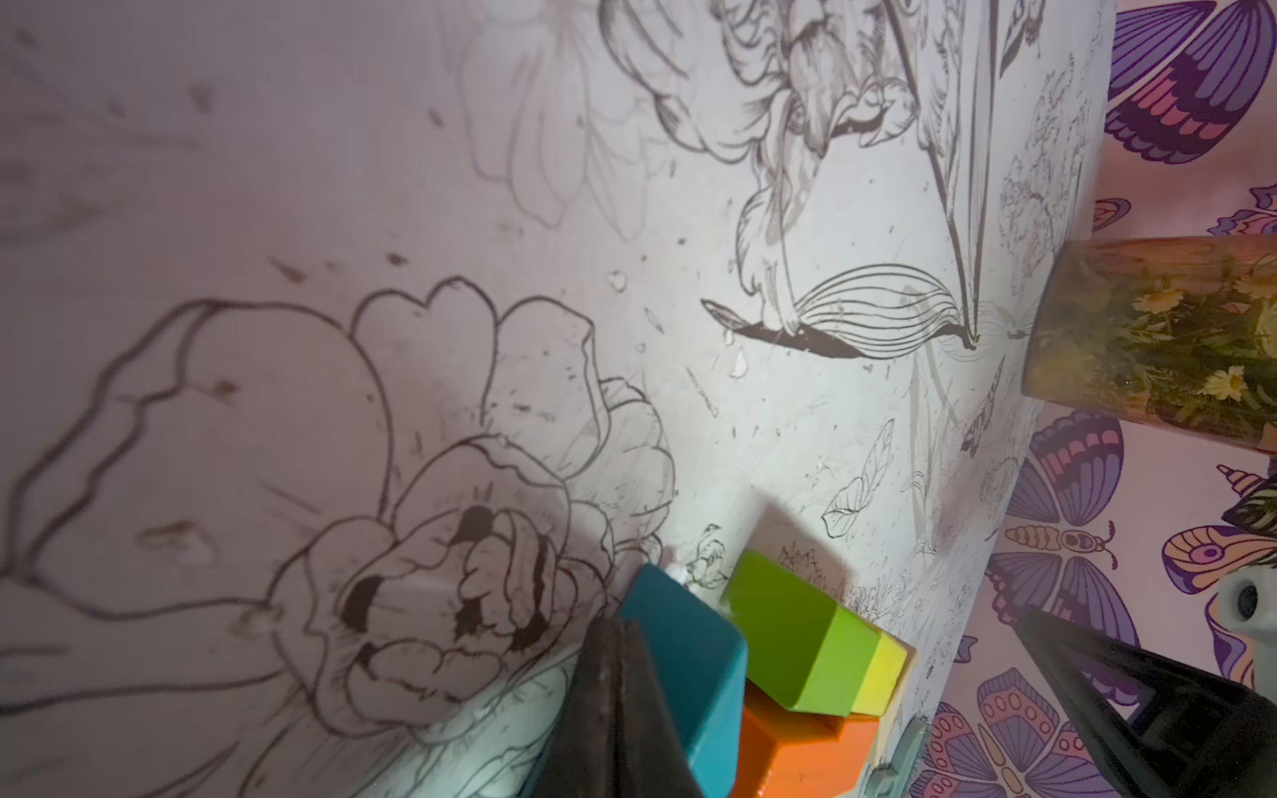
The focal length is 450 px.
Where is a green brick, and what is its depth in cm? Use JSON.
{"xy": [827, 663], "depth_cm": 12.5}
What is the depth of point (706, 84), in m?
0.089
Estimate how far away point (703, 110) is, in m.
0.090
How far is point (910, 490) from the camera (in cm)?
25.7
